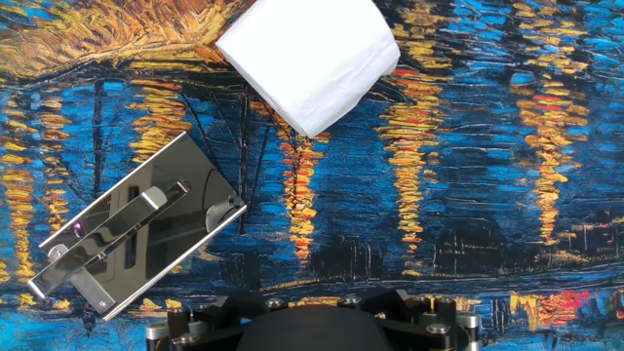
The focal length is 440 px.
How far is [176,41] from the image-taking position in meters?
0.44

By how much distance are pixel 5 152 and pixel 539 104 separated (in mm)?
540

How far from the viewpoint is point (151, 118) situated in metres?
0.44

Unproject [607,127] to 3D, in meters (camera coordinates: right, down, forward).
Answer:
(0.298, -0.056, 0.451)

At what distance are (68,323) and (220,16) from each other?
1.137 ft

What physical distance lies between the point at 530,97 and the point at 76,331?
520 mm

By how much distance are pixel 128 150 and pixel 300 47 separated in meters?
0.22

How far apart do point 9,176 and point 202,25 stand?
0.25 meters

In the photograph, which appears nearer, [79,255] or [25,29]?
[79,255]

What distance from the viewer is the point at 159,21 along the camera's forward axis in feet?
1.45

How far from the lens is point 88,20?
17.24 inches

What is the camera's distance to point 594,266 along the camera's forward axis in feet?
1.49

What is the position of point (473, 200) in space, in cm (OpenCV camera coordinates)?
(16.1, 1.9, 45.1)

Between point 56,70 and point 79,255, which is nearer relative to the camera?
point 79,255

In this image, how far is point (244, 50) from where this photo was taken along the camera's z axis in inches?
13.49

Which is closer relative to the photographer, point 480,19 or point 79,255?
point 79,255

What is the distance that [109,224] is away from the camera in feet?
1.25

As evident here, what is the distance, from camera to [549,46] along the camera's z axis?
17.65 inches

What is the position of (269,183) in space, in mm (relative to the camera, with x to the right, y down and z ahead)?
(-47, 2, 448)

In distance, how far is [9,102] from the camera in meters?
0.44

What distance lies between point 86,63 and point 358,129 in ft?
0.91
